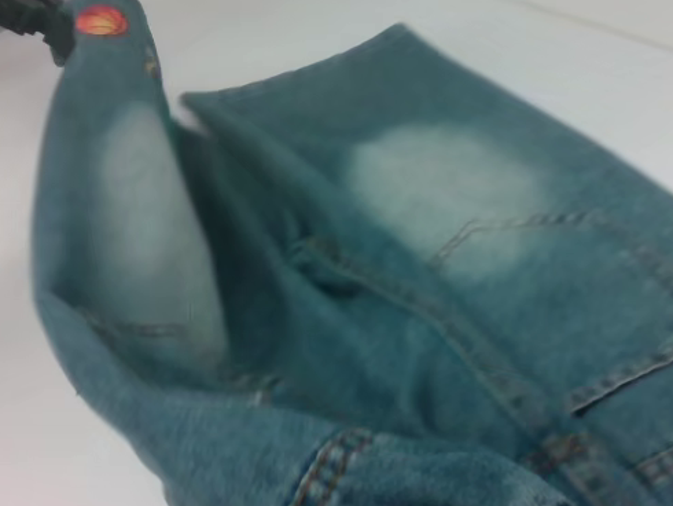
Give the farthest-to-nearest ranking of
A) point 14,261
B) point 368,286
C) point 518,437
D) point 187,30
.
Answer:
1. point 187,30
2. point 14,261
3. point 368,286
4. point 518,437

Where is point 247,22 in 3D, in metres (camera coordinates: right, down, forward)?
(-0.076, -0.199, 0.724)

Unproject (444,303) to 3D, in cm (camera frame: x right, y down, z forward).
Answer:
(5.2, 2.4, 39.6)

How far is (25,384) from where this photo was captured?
424 millimetres

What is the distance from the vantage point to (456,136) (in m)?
0.51

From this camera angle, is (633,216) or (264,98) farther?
(264,98)

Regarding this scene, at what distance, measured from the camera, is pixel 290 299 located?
16.74 inches

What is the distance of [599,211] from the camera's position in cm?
42.7

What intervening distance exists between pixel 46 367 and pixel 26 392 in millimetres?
17

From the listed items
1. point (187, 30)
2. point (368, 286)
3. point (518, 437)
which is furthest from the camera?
point (187, 30)

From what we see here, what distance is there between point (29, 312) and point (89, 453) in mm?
122

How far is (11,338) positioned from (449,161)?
26.4cm

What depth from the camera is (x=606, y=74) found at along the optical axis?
1.753ft

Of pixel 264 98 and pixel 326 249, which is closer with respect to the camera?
pixel 326 249

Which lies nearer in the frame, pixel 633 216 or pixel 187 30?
pixel 633 216

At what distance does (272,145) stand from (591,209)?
0.20 meters

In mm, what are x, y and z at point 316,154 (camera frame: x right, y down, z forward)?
(-13, -62, 524)

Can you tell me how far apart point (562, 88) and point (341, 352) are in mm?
255

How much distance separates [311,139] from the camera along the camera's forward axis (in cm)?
54.1

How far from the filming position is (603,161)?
18.14 inches

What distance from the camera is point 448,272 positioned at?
41.6cm

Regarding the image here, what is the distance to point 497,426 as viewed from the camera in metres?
0.34

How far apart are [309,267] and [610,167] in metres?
0.17
